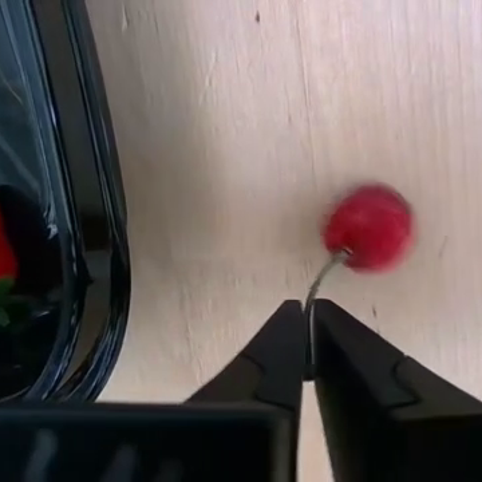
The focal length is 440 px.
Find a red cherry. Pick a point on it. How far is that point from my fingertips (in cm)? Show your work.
Where the fingertips would meet: pixel (299, 321), depth ~ 11.0 cm
Red cherry: pixel (370, 222), depth ~ 11.2 cm
Ahead = object depth - fingertip depth = 11.2 - 11.0 = 0.2 cm
Right of the fingertips ~ 1.8 cm
Down from the fingertips ~ -2.5 cm
Distance = sqrt(ahead**2 + right**2 + down**2) = sqrt(0.2**2 + 1.8**2 + (-2.5)**2) = 3.1 cm
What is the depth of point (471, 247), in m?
0.116
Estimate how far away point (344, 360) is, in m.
0.072
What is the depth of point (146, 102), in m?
0.124
